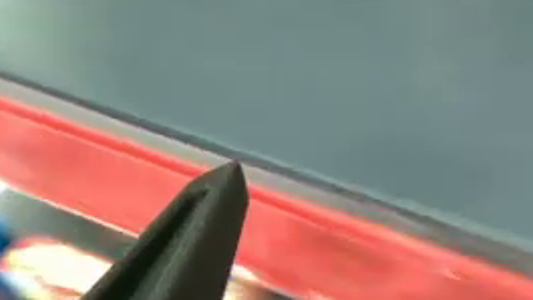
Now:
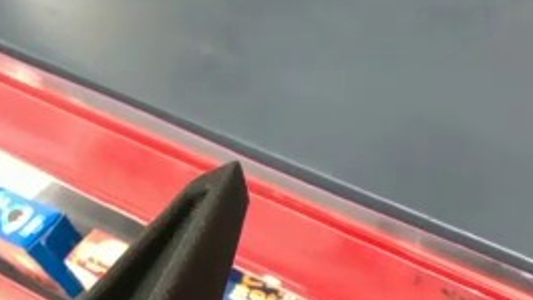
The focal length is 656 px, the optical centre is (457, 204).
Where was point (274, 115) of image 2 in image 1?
[181, 99]
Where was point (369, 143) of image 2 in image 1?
[274, 120]
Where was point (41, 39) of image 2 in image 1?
out of view
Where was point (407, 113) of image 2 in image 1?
[311, 90]
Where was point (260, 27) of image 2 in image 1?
[167, 15]
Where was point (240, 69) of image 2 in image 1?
[147, 56]
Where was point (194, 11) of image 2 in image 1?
[101, 3]
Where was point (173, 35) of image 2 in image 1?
[81, 27]
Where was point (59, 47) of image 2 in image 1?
out of view
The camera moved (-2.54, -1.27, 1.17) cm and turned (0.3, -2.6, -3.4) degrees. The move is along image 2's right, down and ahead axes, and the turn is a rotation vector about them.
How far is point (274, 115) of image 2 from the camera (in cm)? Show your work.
In image 1: (181, 99)
Lens distortion: small
Without the rotation = (181, 99) rotated by (-0.3, 2.6, 3.4) degrees = (222, 89)
Disparity in x = 222 - 274 = -52 px
Pixels from centre = 222 - 457 = -235 px
Depth = (focal length × move right - pixels from centre × move ahead) / disparity = (656 × (-2.54) - (-235) × 1.17) / (-52) = (-1666.24 - (-274.95)) / (-52) = -1391.29 / (-52) = 26.8 cm
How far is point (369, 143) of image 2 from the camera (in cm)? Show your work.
In image 1: (274, 120)
Lens distortion: small
Without the rotation = (274, 120) rotated by (-0.3, 2.6, 3.4) degrees = (311, 115)
Disparity in x = 311 - 369 = -58 px
Pixels from centre = 311 - 457 = -146 px
Depth = (focal length × move right - pixels from centre × move ahead) / disparity = (656 × (-2.54) - (-146) × 1.17) / (-58) = (-1666.24 - (-170.82)) / (-58) = -1495.42 / (-58) = 25.8 cm
